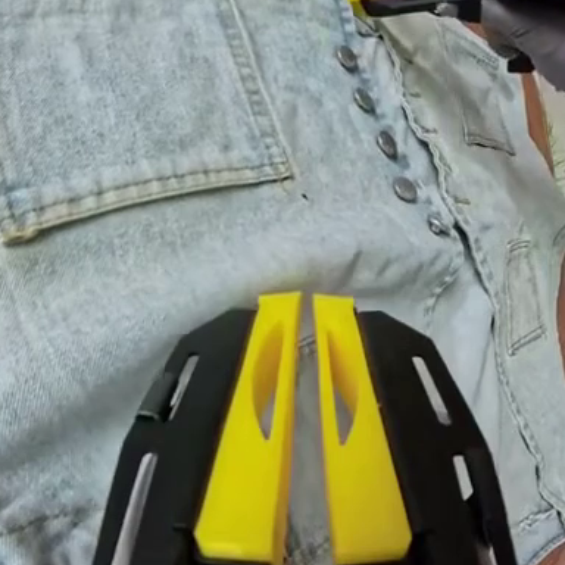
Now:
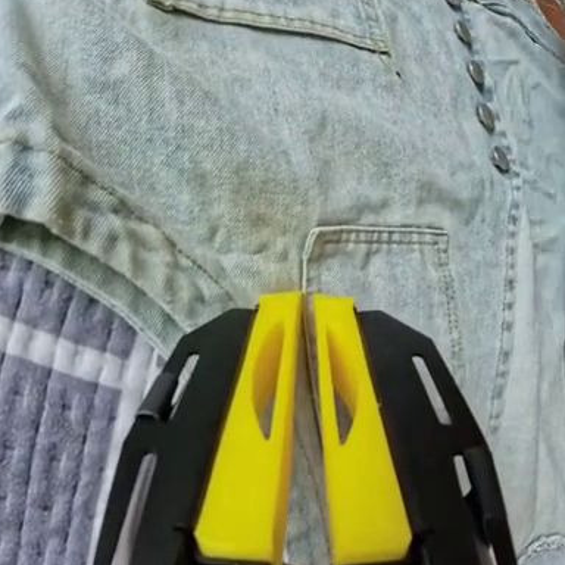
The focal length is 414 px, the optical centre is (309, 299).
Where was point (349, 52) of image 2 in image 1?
[249, 195]
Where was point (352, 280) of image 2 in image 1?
hidden
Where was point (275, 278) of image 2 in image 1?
hidden
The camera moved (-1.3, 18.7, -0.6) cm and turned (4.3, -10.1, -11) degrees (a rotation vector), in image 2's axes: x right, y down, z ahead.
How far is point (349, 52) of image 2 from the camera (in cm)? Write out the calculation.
Same point in image 1: (249, 195)
Lens distortion: too large to triangulate
Estimated depth ≈ 39.4 cm
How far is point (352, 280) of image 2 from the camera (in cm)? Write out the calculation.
Same point in image 1: hidden, so can't triangulate
Estimated depth ≈ 37.5 cm
